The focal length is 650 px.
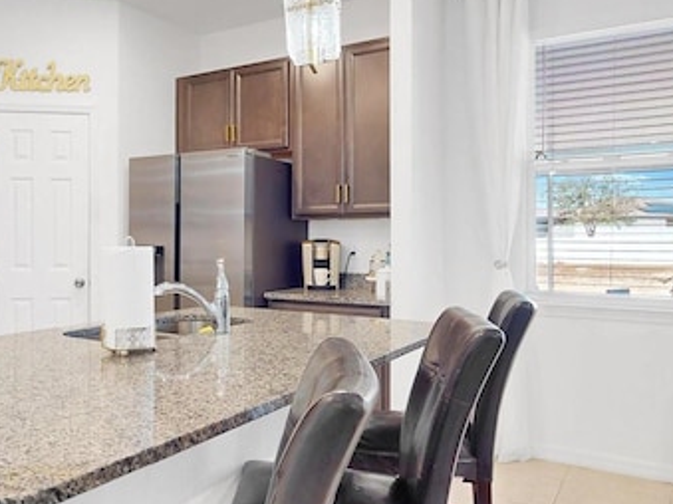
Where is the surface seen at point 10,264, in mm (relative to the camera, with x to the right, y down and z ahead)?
(-1992, 80, 3723)

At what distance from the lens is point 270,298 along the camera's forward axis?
3.74 metres

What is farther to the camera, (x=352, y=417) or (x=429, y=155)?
(x=429, y=155)

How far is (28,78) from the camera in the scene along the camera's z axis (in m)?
3.74

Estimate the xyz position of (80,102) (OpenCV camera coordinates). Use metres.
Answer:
(-1.61, -0.94, 3.87)

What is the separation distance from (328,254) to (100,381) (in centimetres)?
278

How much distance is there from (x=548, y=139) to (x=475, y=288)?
886 millimetres

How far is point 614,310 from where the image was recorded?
359 centimetres

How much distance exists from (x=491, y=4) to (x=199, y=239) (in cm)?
204

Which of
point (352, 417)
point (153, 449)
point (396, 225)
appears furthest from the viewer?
point (396, 225)

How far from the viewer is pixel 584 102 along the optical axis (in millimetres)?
3667

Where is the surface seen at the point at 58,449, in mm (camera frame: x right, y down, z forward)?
(-390, 277, 867)

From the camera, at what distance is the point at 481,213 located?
376 cm

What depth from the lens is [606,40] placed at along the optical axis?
362cm

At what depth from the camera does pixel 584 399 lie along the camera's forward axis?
3.64 metres

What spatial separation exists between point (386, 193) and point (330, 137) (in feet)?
1.62

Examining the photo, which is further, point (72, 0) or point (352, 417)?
point (72, 0)

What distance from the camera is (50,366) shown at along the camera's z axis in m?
1.46

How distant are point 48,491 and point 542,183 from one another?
3.40 m

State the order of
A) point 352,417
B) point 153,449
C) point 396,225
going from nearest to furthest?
point 352,417 < point 153,449 < point 396,225

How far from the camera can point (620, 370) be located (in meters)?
3.58

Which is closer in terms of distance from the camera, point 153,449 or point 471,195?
point 153,449

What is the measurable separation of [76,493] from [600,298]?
329cm
